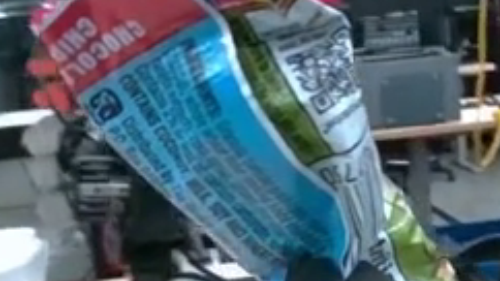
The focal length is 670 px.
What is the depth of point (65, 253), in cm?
261.3
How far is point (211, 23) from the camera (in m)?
0.100
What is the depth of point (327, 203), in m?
0.105
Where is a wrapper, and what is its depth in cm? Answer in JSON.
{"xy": [199, 54], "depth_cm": 9.9}
